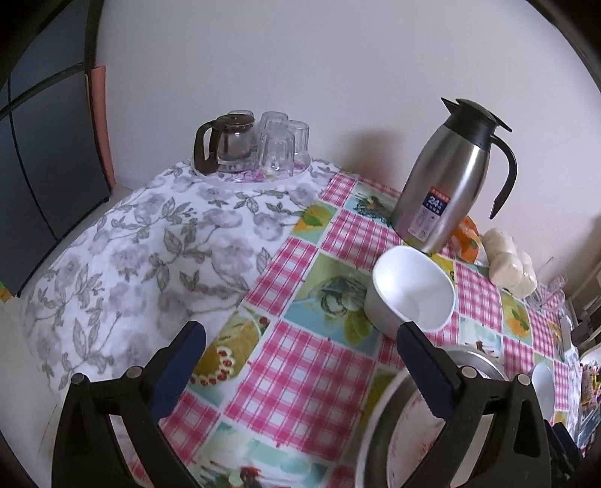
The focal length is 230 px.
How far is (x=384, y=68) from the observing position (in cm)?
35.0

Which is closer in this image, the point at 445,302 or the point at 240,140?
the point at 445,302

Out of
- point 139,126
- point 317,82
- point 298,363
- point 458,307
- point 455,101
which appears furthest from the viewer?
point 139,126

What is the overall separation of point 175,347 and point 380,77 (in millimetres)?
568

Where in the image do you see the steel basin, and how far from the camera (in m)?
[379,420], 0.141 m

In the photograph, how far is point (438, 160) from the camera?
0.916ft

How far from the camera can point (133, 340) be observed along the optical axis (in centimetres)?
20.0

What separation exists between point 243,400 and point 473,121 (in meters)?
0.457

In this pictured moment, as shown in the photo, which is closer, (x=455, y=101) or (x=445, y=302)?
(x=445, y=302)

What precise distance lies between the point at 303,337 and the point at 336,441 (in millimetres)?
122

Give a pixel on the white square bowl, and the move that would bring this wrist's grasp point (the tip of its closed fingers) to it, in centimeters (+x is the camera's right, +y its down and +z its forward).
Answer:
(411, 289), offset (15.7, 0.9, 16.2)

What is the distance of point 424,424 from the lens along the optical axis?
6.40 inches

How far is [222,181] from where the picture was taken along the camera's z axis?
404 mm

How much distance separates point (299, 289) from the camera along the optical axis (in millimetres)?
284

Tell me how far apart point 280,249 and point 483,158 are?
350 mm

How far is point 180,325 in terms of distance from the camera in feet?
0.744

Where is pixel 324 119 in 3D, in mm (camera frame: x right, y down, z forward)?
(60, -336, 483)

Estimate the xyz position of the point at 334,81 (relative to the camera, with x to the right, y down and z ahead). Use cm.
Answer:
(8.0, -40.6, 41.3)

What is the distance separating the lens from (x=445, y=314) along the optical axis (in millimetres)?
222
